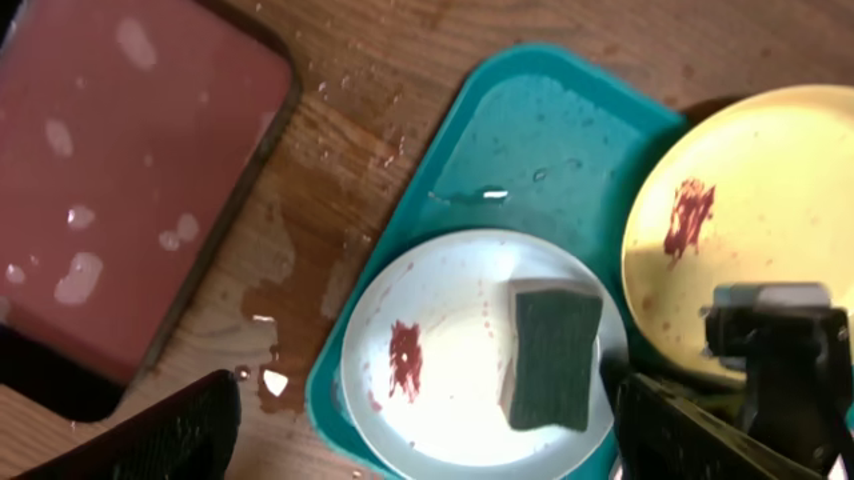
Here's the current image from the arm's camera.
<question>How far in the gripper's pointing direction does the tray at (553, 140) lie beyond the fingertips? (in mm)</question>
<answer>210 millimetres</answer>
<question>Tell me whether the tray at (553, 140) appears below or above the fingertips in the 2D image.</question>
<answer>above</answer>
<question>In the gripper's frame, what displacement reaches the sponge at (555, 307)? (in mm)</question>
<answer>right: 79 millimetres, down: 82 millimetres, forward: 151 millimetres</answer>
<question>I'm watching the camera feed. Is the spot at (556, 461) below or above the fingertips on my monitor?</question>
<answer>below</answer>
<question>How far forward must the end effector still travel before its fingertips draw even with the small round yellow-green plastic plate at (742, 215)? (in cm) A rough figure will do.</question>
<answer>19 centimetres</answer>
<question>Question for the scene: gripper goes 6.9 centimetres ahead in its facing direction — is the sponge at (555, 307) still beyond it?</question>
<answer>yes</answer>
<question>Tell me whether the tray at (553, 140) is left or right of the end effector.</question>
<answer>right</answer>
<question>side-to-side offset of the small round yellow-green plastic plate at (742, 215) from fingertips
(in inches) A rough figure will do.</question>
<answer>right: 8 inches</answer>
